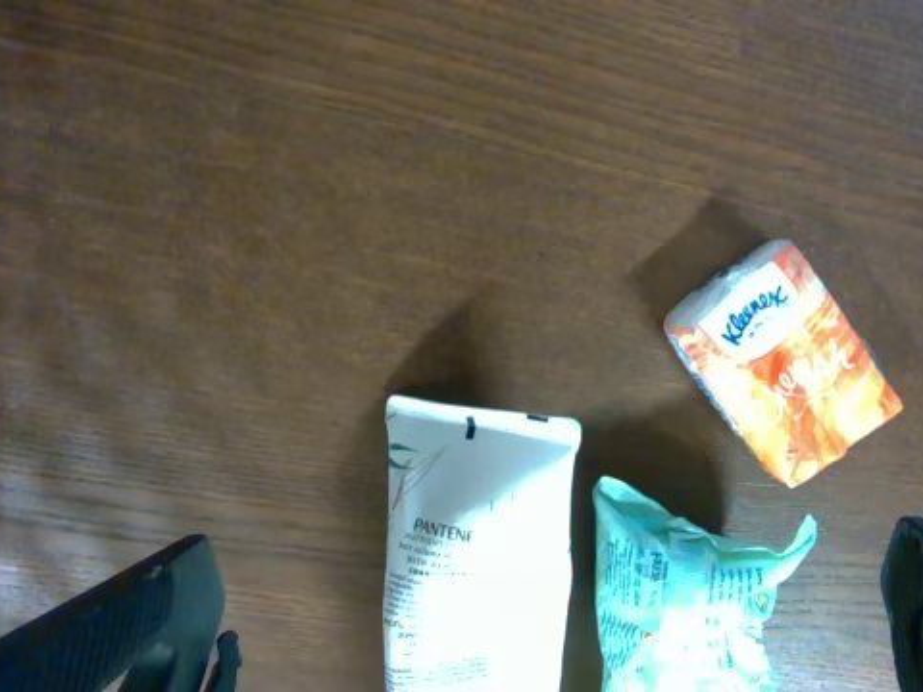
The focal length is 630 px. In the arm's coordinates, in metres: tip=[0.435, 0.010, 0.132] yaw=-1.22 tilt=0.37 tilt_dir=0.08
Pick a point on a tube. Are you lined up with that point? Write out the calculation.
Tube: at (479, 460)
Where the gripper would land: (500, 417)
Error right in the picture ≈ -0.007 m
Error up in the picture ≈ -0.013 m
Picture right, in the arm's axes = (cos(yaw), sin(yaw)) = (cos(-1.22), sin(-1.22)) = (0.344, -0.939)
Picture up, in the arm's axes = (-sin(yaw), cos(yaw)) = (0.939, 0.344)
Move = error right × picture right + error up × picture up = -0.007 × (0.344, -0.939) + (-0.013) × (0.939, 0.344) = (-0.015, 0.002) m
New position = tip + move = (0.435, 0.010) + (-0.015, 0.002) = (0.420, 0.012) m
Distance to move = √((-0.015)² + 0.002²) = 0.015 m
Lined up (within 0.02 m)? 0.015 < 0.02, so yes
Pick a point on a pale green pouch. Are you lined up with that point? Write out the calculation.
Pale green pouch: at (687, 583)
Where the gripper would land: (500, 417)
Error right in the picture ≈ 0.060 m
Error up in the picture ≈ -0.053 m
Picture right, in the arm's axes = (cos(yaw), sin(yaw)) = (cos(-1.22), sin(-1.22)) = (0.344, -0.939)
Picture up, in the arm's axes = (-sin(yaw), cos(yaw)) = (0.939, 0.344)
Move = error right × picture right + error up × picture up = 0.060 × (0.344, -0.939) + (-0.053) × (0.939, 0.344) = (-0.029, -0.075) m
New position = tip + move = (0.435, 0.010) + (-0.029, -0.075) = (0.406, -0.065) m
Distance to move = √((-0.029)² + (-0.075)²) = 0.080 m
Lined up (within 0.02 m)? 0.080 ≥ 0.02, so no
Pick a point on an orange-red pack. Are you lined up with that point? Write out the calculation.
Orange-red pack: at (773, 352)
Where the gripper would land: (500, 417)
Error right in the picture ≈ 0.095 m
Error up in the picture ≈ 0.021 m
Picture right, in the arm's axes = (cos(yaw), sin(yaw)) = (cos(-1.22), sin(-1.22)) = (0.344, -0.939)
Picture up, in the arm's axes = (-sin(yaw), cos(yaw)) = (0.939, 0.344)
Move = error right × picture right + error up × picture up = 0.095 × (0.344, -0.939) + 0.021 × (0.939, 0.344) = (0.052, -0.082) m
New position = tip + move = (0.435, 0.010) + (0.052, -0.082) = (0.487, -0.072) m
Distance to move = √(0.052² + (-0.082)²) = 0.097 m
Lined up (within 0.02 m)? 0.097 ≥ 0.02, so no
